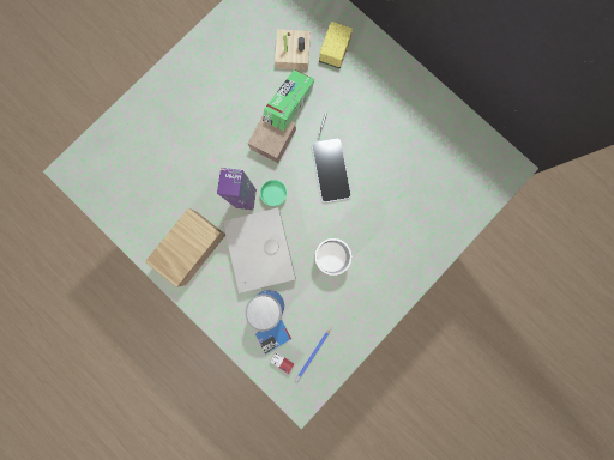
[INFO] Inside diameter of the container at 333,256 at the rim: 7 centimetres
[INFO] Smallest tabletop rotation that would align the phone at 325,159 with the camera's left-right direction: 80°
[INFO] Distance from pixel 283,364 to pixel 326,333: 12 centimetres
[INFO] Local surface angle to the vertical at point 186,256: 90°
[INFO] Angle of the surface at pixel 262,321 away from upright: 89°
